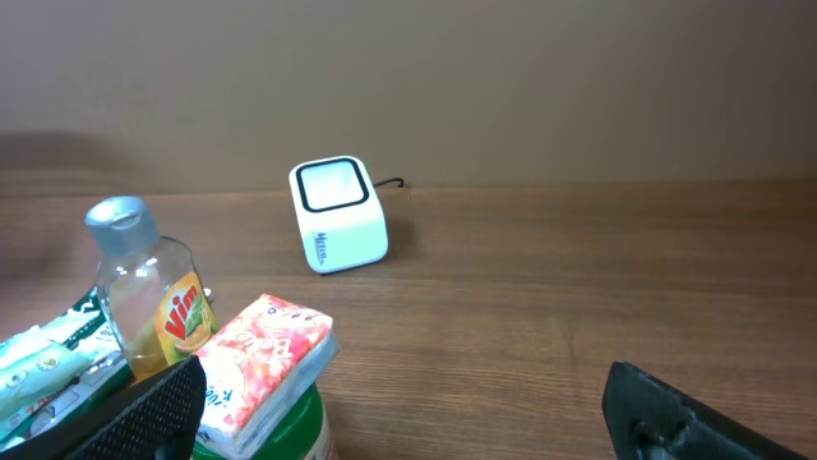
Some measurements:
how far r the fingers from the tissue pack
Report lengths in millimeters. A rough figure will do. 116 mm
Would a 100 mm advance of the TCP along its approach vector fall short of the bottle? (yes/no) yes
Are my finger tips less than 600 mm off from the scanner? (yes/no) yes
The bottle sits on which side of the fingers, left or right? left
